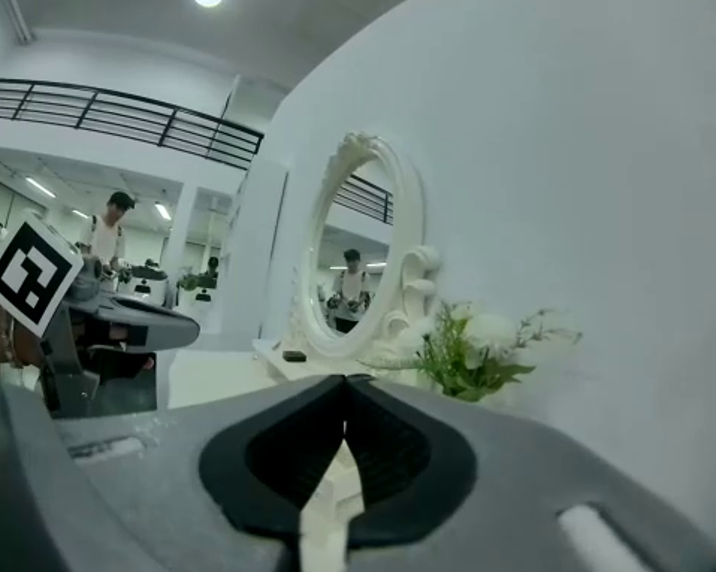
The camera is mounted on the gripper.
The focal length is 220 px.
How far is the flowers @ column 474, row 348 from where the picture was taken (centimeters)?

around 26.0 cm

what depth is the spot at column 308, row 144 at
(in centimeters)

around 119.8 cm

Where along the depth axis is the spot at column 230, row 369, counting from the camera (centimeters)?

around 72.9 cm

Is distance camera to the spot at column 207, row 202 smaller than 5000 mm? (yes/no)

yes

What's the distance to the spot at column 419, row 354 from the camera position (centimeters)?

around 29.0 cm

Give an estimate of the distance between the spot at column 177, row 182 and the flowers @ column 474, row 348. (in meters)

around 4.064 m

